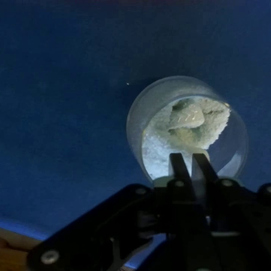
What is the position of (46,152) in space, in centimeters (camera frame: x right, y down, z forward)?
(-9.3, 1.8, 29.1)

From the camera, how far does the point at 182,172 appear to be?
14.0cm

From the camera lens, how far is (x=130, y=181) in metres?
0.30

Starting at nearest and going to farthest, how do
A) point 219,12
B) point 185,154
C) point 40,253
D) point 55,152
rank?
1. point 40,253
2. point 185,154
3. point 219,12
4. point 55,152

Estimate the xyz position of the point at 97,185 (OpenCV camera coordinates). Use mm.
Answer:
(-41, 55, 300)

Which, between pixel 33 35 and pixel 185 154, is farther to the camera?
pixel 33 35

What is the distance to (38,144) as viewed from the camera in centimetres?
28.9

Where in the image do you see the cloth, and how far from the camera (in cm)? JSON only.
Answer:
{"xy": [159, 138], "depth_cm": 18.1}

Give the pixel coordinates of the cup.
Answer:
(136, 124)

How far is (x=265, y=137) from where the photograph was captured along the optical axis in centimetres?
28.1

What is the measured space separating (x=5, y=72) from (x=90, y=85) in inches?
3.26

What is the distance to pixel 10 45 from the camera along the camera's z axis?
0.863ft

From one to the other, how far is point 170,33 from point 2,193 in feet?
0.80

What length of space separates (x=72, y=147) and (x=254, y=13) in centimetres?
21.5

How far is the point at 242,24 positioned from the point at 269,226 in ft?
0.70

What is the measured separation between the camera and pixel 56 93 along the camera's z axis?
0.899 feet

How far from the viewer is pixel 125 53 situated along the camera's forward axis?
0.26 meters

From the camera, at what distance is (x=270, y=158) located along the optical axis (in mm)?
288

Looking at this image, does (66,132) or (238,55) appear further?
(66,132)
